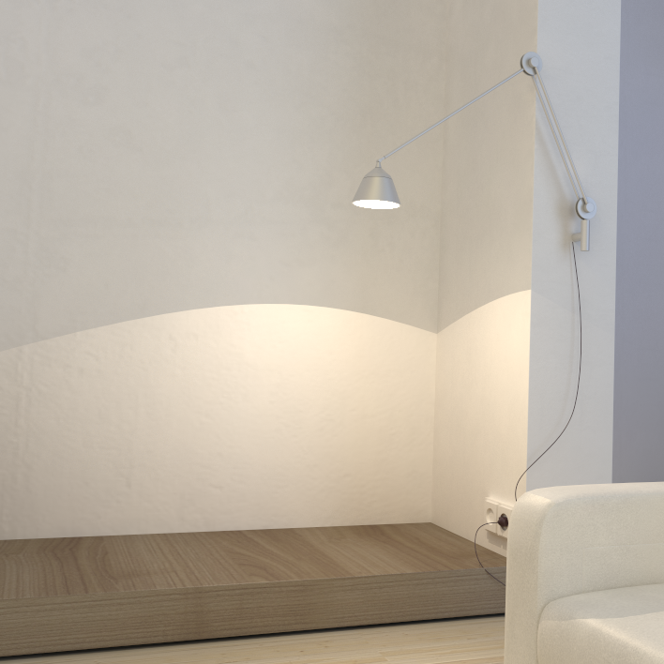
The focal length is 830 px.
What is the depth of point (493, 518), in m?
2.892
